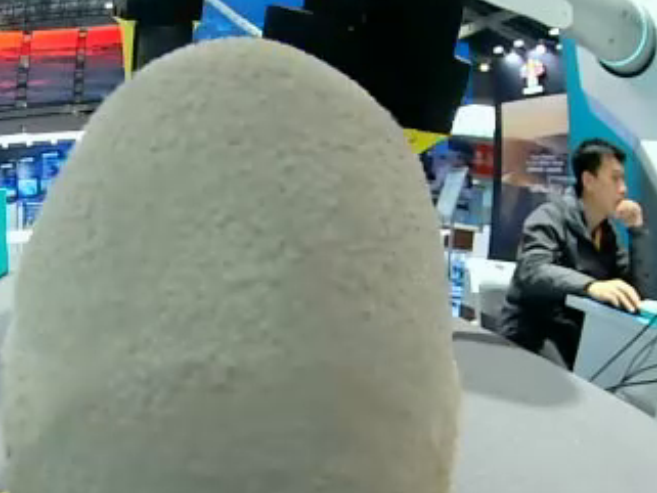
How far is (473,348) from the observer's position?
1.310 feet

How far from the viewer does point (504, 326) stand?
152.9cm

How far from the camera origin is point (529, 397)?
28.6cm

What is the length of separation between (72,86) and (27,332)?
220.56 inches

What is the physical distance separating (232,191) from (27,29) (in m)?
6.023

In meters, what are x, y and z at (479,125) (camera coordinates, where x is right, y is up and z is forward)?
(1.881, 1.506, 4.941)

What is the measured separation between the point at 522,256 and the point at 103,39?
528.0 cm

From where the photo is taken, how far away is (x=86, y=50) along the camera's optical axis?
4.396 metres

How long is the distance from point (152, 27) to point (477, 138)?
532.6 cm

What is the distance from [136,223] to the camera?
4.5 cm

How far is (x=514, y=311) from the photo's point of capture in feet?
4.739

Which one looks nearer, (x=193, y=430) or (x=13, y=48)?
(x=193, y=430)

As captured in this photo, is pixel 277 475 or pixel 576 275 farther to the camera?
pixel 576 275

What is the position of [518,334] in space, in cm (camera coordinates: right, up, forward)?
(69.8, -27.6, 143.6)

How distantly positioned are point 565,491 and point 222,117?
0.219m

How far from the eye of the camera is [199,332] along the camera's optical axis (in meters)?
0.043

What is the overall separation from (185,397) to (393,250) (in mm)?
30

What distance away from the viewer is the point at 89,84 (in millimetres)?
4466

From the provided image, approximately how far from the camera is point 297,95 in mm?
54

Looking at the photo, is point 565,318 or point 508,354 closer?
point 508,354

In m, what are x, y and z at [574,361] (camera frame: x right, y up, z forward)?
(0.788, -0.301, 1.169)

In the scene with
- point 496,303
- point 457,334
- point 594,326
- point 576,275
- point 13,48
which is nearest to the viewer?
point 457,334

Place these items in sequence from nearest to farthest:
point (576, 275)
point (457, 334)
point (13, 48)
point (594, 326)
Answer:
point (457, 334), point (594, 326), point (576, 275), point (13, 48)
